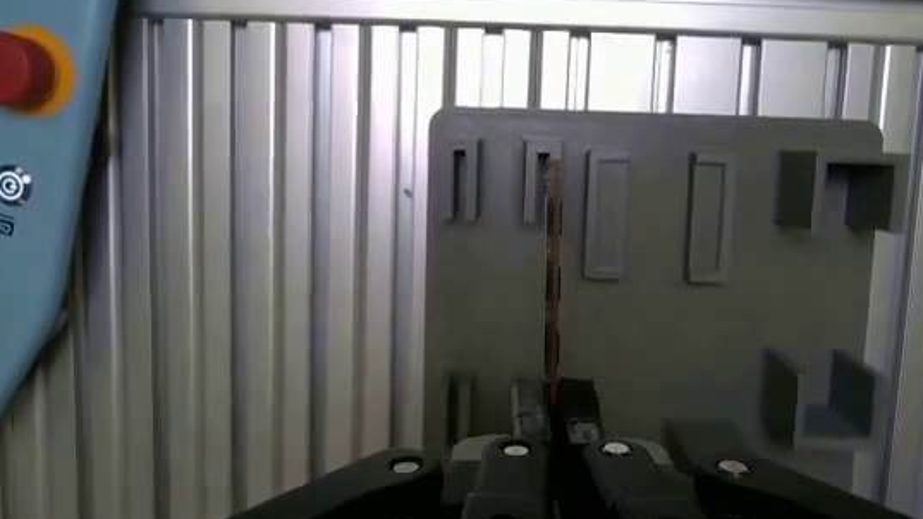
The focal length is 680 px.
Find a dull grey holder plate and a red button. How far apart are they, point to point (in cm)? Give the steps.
Dull grey holder plate: at (719, 232), depth ≈ 30.4 cm
Red button: at (7, 66), depth ≈ 26.0 cm
Gap in the image plane ≈ 29.6 cm
Depth gap = 30.4 − 26.0 = 4.4 cm
Distance = √(gap in the image plane² + depth gap²) = √(29.6² + 4.4²) = 29.9 cm
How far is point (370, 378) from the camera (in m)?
0.331
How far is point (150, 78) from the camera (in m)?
0.319
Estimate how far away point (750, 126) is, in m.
0.305
